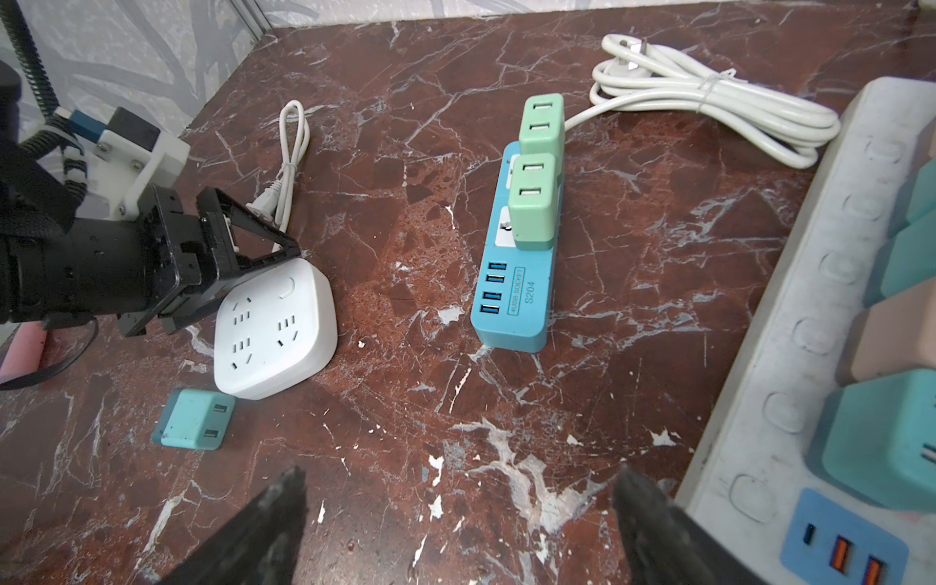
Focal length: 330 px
[INFO] the white strip @ 790,355 side-to-side offset from the jaws: right: 0.173 m
[INFO] side shift to align with the blue strip @ 517,283: right: 0.045 m
[INFO] fingertip advance needed to reach the blue strip @ 517,283: 0.142 m
[INFO] TCP to the white square socket along tool axis: 0.167 m
[INFO] jaw tip to the teal plug distance: 0.259 m
[INFO] the white strip @ 790,355 distance along gripper axis: 0.074 m
